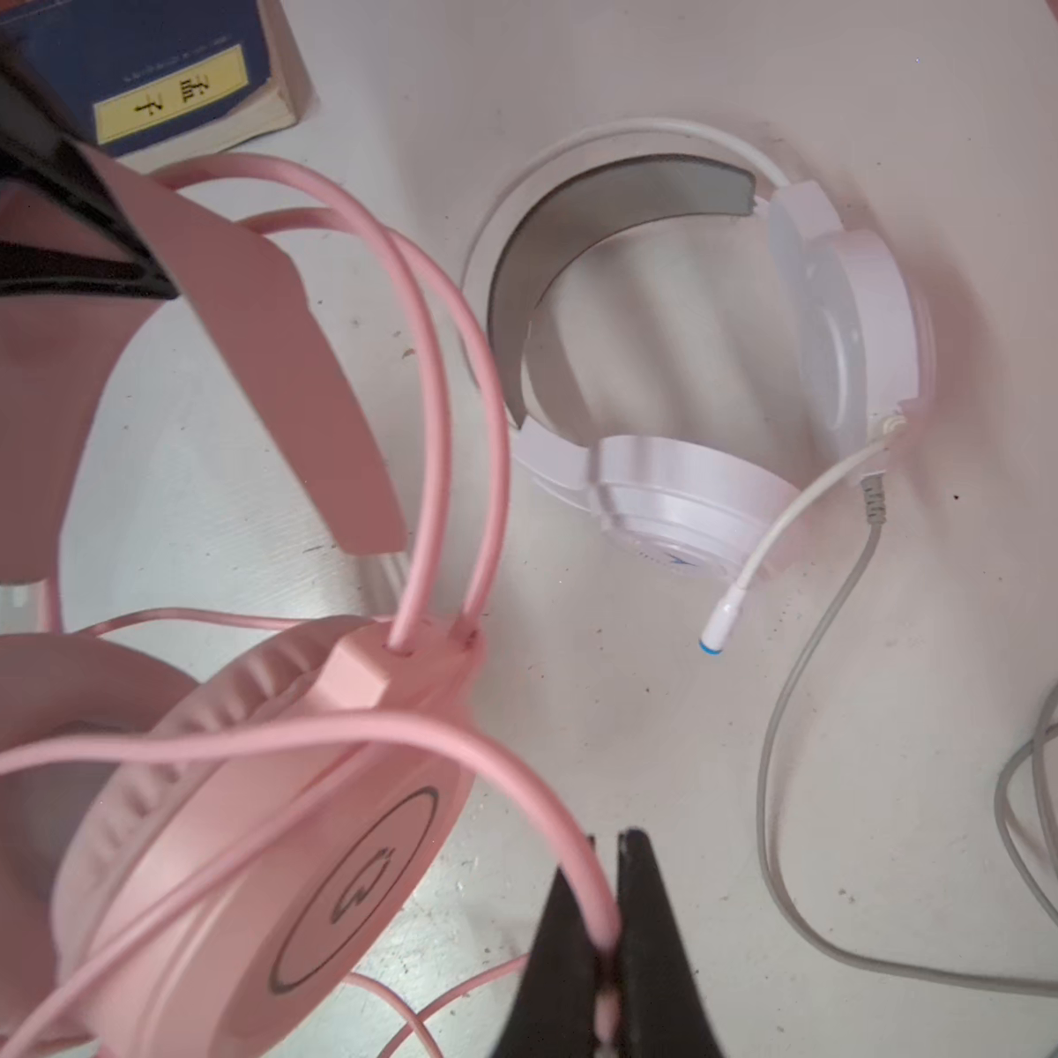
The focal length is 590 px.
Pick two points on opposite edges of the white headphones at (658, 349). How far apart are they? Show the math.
Physical size ≈ 17.8 cm
Endpoints: (531, 475), (821, 190)
Size in the image = √((821 − 531)² + (475 − 190)²) = 407 px
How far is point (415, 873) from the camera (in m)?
0.17
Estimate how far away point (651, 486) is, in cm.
21.3
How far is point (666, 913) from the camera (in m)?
0.07
